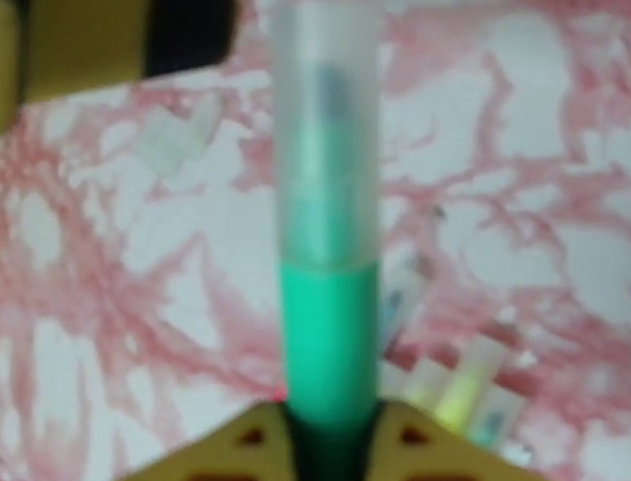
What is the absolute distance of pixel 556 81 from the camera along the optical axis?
236mm

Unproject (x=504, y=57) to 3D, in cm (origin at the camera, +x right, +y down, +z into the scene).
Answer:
(8.7, -8.3, 25.4)

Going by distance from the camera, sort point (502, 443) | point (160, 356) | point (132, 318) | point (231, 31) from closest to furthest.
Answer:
point (231, 31) < point (502, 443) < point (160, 356) < point (132, 318)

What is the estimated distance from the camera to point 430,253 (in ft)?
0.803

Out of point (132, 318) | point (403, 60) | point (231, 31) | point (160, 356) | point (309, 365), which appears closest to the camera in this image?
point (309, 365)

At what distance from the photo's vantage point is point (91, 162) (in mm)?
395

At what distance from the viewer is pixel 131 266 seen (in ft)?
1.109

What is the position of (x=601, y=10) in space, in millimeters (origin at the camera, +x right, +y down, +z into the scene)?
(132, -101, 232)

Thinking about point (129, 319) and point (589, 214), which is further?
point (129, 319)

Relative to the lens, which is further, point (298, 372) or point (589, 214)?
point (589, 214)

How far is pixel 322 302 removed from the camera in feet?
0.255

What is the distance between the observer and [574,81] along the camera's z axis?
0.760 ft

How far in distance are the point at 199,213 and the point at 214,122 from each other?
0.188ft

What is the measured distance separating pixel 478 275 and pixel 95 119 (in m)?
0.306

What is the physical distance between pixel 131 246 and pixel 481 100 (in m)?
0.217

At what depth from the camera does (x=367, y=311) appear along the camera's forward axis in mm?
79

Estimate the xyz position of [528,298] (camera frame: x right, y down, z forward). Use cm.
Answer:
(8.1, 2.4, 21.7)

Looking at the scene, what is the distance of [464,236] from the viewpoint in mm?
239

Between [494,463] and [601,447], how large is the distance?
0.475 feet

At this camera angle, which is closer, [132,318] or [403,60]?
[403,60]

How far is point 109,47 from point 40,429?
0.311 metres

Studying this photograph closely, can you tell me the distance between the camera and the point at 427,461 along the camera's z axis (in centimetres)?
7.4

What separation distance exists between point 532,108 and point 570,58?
3.0 centimetres
